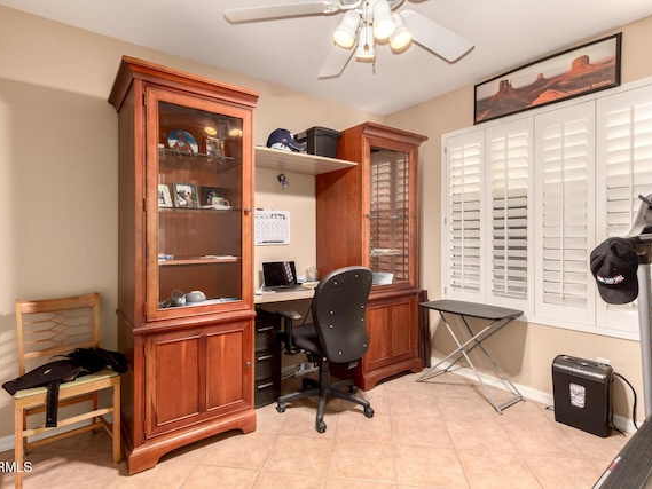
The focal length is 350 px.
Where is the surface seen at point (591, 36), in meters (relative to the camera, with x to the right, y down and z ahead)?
(1.88, -1.48, 2.54)

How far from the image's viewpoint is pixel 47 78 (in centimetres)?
221

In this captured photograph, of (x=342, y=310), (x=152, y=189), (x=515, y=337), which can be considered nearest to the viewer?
(x=152, y=189)

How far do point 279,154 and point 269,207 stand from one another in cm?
63

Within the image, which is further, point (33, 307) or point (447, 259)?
point (447, 259)

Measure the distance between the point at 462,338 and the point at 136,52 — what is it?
3614mm

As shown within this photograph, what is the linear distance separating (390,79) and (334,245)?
1575 mm

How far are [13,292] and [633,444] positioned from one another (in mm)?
3355

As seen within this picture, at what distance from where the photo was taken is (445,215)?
3.46 meters

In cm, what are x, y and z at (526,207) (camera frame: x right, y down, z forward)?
(162, -30, 288)

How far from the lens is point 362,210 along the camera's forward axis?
3024mm

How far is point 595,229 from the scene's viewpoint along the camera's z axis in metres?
2.50

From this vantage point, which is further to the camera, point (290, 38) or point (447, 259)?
point (447, 259)

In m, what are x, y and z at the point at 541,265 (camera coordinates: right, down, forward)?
(1.68, 0.16, 2.79)

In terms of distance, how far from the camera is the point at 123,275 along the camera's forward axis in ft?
7.45

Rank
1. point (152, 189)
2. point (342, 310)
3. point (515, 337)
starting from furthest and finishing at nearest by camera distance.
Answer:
point (515, 337), point (342, 310), point (152, 189)

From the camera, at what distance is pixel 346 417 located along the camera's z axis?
256 centimetres

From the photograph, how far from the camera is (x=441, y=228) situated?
3500mm

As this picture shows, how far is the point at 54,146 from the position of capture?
2236 mm

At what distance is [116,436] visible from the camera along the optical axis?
201 centimetres

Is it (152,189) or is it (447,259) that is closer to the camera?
(152,189)

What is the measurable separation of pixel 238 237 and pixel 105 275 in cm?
97

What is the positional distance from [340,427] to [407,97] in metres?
3.07
